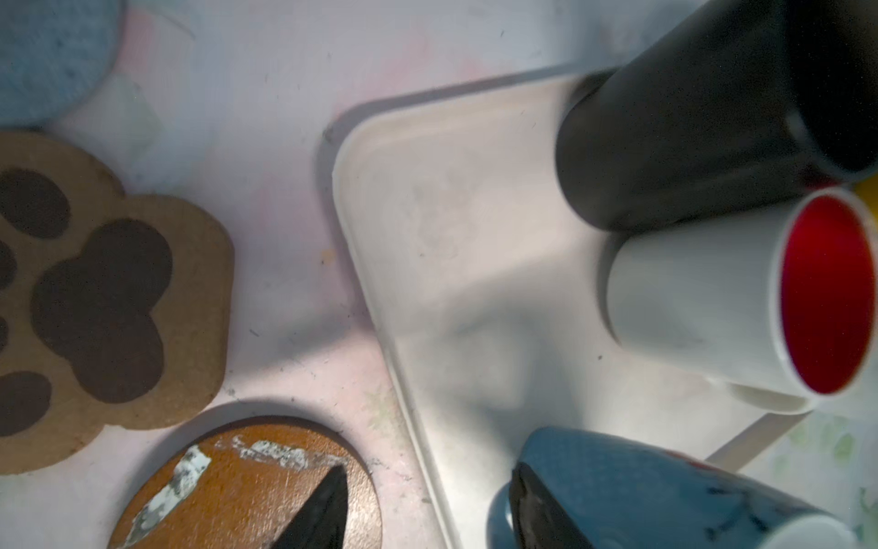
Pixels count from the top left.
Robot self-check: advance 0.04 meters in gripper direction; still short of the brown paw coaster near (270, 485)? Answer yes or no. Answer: No.
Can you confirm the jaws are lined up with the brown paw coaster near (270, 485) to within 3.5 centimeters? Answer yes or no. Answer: No.
